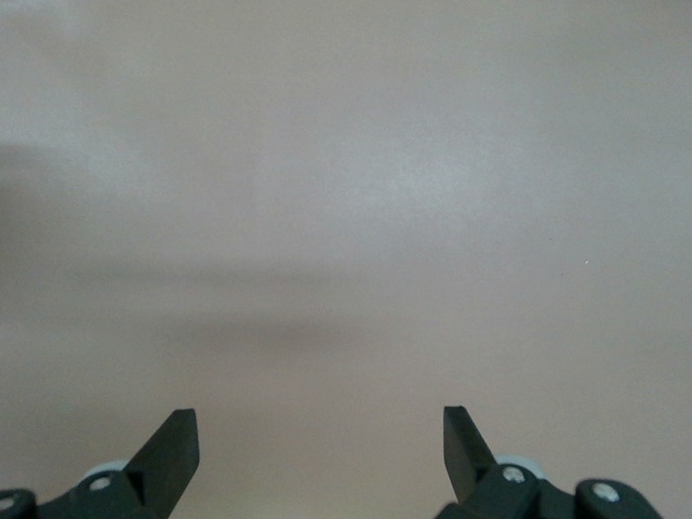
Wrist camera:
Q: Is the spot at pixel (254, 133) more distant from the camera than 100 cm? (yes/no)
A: No
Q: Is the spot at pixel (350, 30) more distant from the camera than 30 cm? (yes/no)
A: Yes
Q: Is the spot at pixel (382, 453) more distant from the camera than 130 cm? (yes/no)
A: No
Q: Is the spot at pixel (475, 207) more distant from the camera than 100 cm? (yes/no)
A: No
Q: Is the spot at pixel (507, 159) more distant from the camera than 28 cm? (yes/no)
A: Yes
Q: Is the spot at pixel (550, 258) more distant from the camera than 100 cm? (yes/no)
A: No
